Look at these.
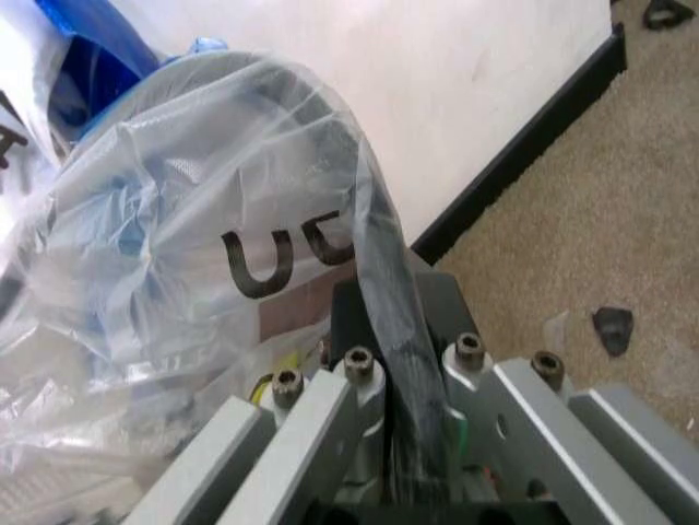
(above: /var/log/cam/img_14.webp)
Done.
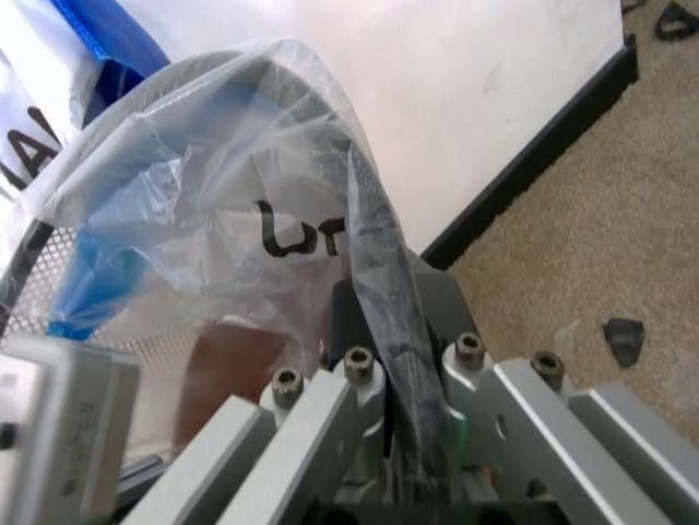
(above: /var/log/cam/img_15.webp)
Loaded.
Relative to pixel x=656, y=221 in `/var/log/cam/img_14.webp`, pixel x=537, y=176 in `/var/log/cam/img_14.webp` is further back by 11 cm.
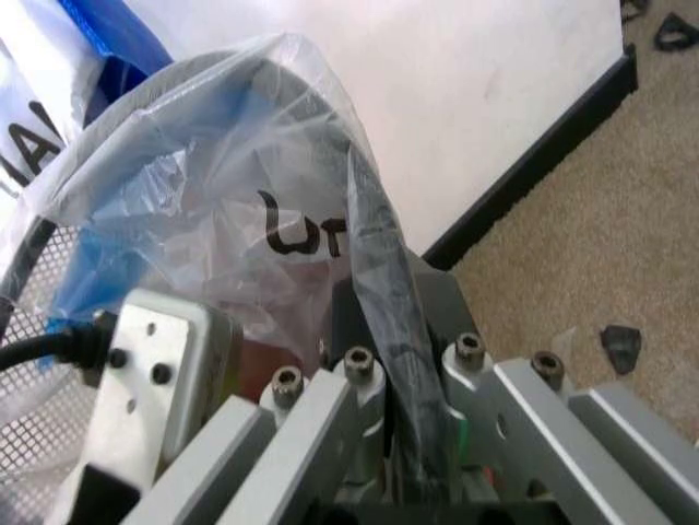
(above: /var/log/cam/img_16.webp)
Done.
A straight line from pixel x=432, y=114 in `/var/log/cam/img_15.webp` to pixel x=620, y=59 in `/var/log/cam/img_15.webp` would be 28 cm long.
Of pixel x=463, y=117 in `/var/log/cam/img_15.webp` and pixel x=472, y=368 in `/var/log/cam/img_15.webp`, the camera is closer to pixel x=472, y=368 in `/var/log/cam/img_15.webp`.
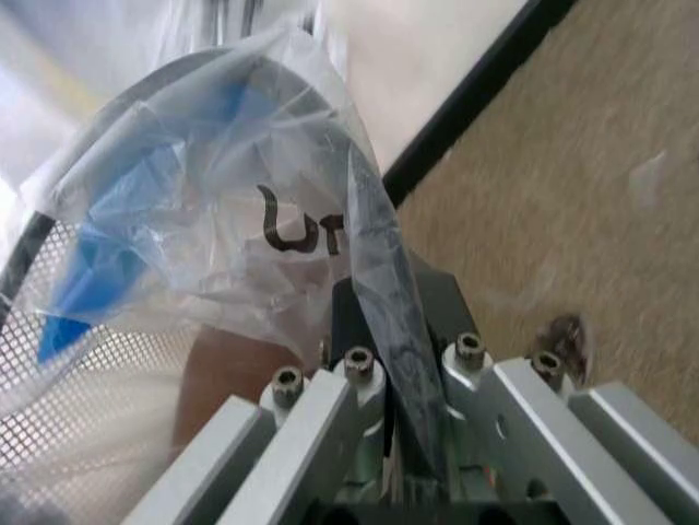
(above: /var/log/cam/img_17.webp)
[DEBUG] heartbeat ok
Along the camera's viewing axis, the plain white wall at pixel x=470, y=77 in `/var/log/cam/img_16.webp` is 44 cm out.
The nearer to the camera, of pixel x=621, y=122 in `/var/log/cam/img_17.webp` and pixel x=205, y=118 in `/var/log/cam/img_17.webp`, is pixel x=205, y=118 in `/var/log/cam/img_17.webp`.
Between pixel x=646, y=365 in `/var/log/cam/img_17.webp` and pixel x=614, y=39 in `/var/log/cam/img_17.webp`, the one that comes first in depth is pixel x=646, y=365 in `/var/log/cam/img_17.webp`.
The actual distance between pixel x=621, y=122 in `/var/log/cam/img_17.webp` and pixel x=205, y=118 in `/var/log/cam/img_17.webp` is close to 40 cm.
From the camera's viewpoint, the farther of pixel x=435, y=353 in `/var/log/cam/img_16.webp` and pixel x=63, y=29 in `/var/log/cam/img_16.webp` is pixel x=63, y=29 in `/var/log/cam/img_16.webp`.
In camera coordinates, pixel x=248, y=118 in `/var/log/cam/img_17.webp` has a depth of 13 cm.
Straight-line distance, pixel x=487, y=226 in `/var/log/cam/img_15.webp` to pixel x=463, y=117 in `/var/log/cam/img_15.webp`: 14 cm.
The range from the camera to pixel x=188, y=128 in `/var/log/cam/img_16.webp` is 12 cm.
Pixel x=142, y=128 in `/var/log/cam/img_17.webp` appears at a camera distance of 14 cm.
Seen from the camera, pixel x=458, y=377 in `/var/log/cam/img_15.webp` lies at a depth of 9 cm.
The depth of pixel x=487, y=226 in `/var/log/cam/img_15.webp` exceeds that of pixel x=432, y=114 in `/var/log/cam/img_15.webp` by 10 cm.
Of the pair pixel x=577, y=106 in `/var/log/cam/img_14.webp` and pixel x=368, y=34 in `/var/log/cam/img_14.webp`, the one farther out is pixel x=577, y=106 in `/var/log/cam/img_14.webp`.
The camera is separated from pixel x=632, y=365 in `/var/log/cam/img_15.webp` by 37 cm.
